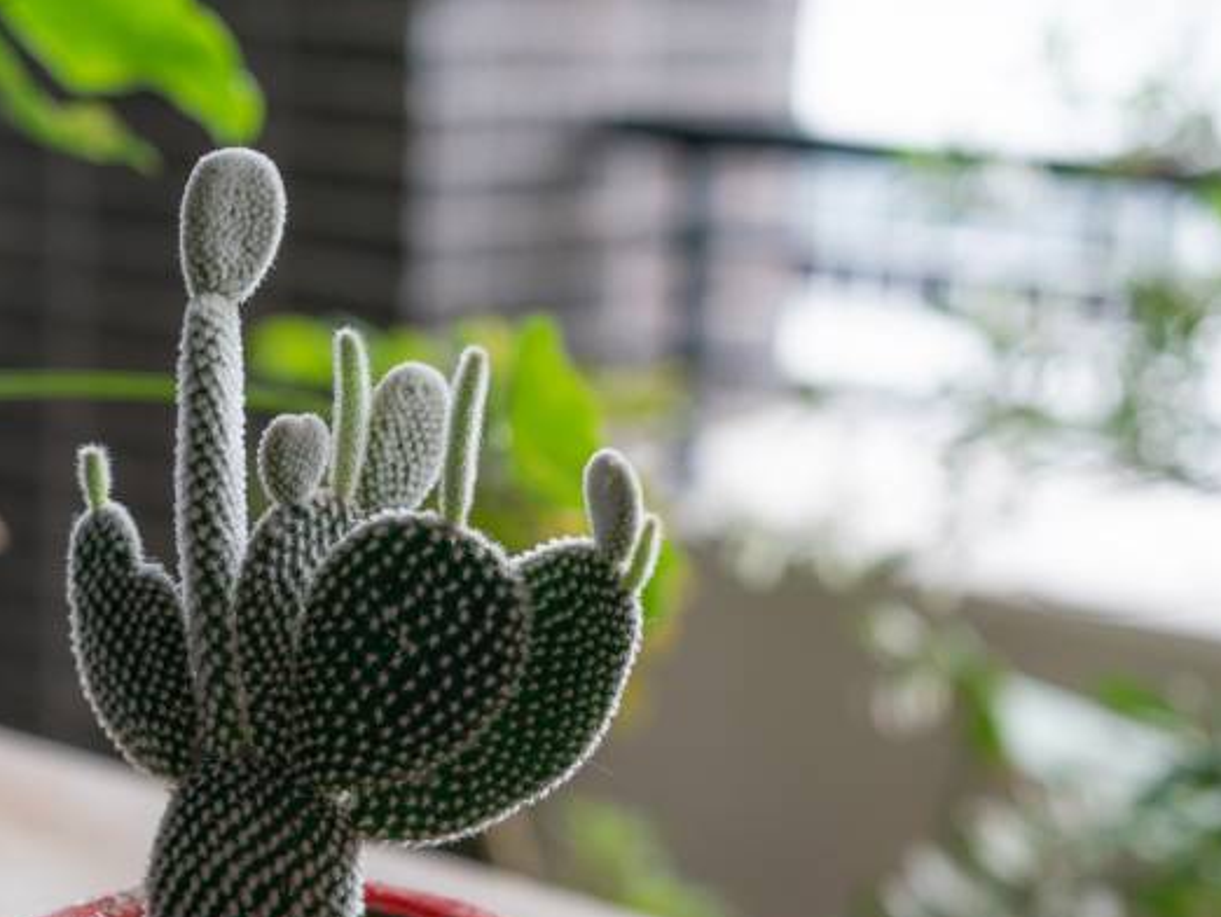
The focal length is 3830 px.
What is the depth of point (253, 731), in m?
0.652
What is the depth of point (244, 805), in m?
0.653
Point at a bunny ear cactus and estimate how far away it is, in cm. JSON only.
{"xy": [335, 625], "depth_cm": 63.0}
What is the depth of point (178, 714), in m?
0.664
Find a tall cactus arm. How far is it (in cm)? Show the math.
Position in the image: (216, 403)
Edge pixels: (211, 738), (230, 148)
Apparent size = sqrt((230 - 211)^2 + (738 - 148)^2) = 590 px
Real size: about 10.0 cm
Distance = focal length * real size / apparent size = 3830 * 10.0 / 590 = 64.9 cm
